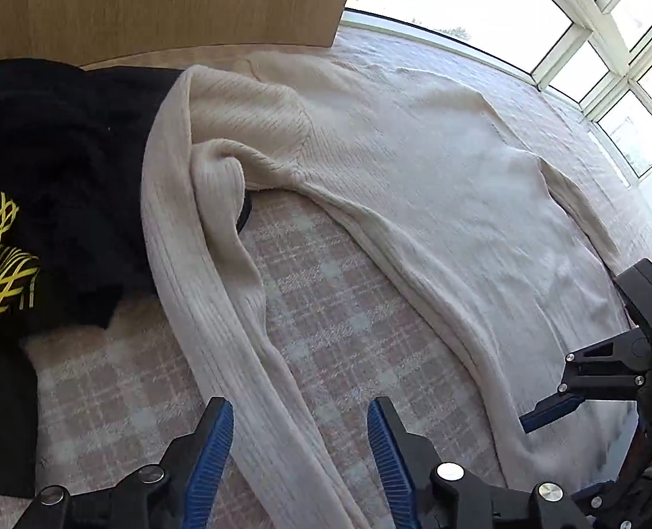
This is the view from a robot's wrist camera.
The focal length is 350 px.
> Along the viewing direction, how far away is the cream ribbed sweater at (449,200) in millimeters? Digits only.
350
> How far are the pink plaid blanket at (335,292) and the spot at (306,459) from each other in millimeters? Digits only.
113
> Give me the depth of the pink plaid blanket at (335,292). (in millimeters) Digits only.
241
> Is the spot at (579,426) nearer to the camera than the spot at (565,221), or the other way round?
spot at (579,426)
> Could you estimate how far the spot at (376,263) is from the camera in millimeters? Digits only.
272
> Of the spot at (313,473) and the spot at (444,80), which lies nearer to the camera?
spot at (313,473)
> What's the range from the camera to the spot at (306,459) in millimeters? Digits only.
171
